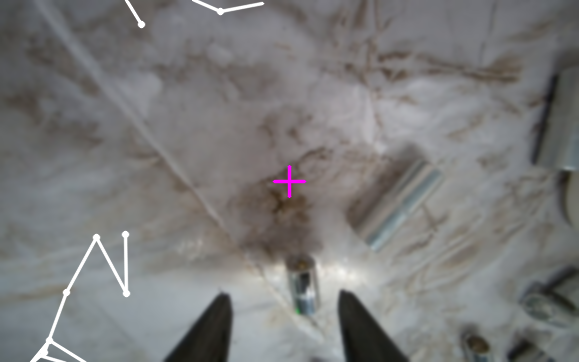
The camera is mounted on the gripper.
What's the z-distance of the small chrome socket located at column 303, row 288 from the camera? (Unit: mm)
As far as I can tell, the small chrome socket located at column 303, row 288 is 104 millimetres from the camera.
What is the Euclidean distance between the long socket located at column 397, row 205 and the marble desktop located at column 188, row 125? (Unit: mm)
Taking depth into account, the long socket located at column 397, row 205 and the marble desktop located at column 188, row 125 are 107 millimetres apart.
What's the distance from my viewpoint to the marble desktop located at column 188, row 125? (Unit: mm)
The marble desktop located at column 188, row 125 has a depth from the camera of 95 millimetres.
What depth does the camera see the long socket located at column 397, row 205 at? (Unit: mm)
The z-distance from the camera to the long socket located at column 397, row 205 is 100 millimetres.
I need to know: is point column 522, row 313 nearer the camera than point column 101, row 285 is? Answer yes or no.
no
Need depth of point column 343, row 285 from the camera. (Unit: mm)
The range from the camera to point column 343, row 285 is 122 millimetres.
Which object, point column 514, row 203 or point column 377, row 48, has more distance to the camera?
Between point column 514, row 203 and point column 377, row 48, the more distant from the lens is point column 514, row 203.
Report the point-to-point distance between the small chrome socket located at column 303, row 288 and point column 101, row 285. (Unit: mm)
The distance of the small chrome socket located at column 303, row 288 from point column 101, row 285 is about 107 millimetres.
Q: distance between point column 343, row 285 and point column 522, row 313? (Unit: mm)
Straight-line distance, point column 343, row 285 to point column 522, row 313: 135 millimetres.
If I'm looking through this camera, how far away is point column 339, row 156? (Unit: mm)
The camera is separated from point column 339, row 156 by 105 millimetres.
